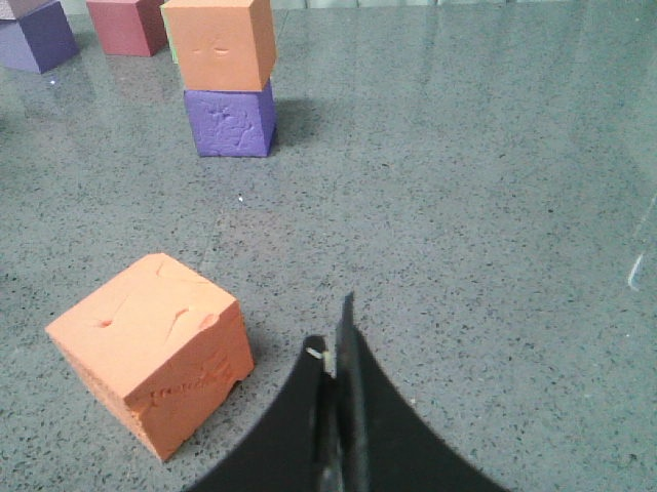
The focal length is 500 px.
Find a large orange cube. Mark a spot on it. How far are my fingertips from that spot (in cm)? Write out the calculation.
Where the fingertips would meet: pixel (338, 372), depth ≈ 11.7 cm
Large orange cube: pixel (222, 40), depth ≈ 35.7 cm
Forward = object depth - fingertip depth = 35.7 - 11.7 = 24.0 cm
Right of the fingertips ≈ -7.5 cm
Down from the fingertips ≈ -16.8 cm
Distance = √(forward² + right² + down²) = √(24.0² + (-7.5)² + (-16.8)²) = 30.2 cm
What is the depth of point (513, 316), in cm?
29.4
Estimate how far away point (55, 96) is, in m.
0.523
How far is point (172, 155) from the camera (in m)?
0.434
